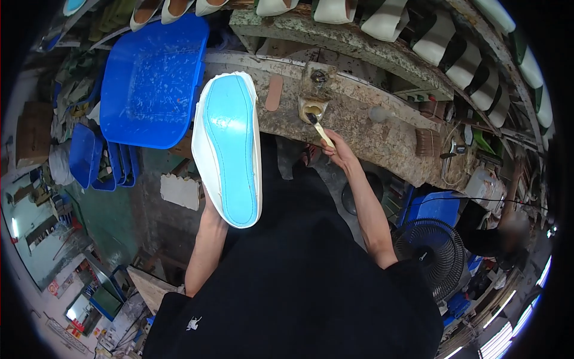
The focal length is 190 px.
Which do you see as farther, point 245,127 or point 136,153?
point 136,153

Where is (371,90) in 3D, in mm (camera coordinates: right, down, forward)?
(359, -356, 598)

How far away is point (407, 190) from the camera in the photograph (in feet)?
3.82

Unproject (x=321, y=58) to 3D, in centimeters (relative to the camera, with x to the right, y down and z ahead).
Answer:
(15.3, -45.0, 55.8)

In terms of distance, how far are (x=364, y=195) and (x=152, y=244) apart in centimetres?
250.3

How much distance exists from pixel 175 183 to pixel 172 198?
0.12 metres

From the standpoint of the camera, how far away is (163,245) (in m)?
1.68

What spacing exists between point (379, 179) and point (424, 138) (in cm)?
89.0

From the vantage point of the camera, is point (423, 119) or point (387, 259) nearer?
point (387, 259)

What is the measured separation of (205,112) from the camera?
251mm

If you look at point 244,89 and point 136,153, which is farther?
point 136,153

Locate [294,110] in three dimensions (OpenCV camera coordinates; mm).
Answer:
(53, -261, 650)

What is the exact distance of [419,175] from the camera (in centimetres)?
69.7

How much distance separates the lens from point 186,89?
62.3 cm

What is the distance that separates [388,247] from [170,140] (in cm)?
74.6

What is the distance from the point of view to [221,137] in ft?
0.82

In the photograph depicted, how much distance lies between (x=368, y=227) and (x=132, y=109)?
3.636 feet

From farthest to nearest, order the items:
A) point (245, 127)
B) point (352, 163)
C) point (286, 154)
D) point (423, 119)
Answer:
point (286, 154) → point (423, 119) → point (352, 163) → point (245, 127)

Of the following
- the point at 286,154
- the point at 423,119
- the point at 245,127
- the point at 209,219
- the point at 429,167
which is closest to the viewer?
the point at 245,127

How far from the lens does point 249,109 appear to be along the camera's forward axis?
0.824 feet

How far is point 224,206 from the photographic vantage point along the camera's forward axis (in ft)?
0.90

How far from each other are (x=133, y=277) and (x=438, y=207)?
2.88m

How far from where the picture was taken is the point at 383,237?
39.3 centimetres
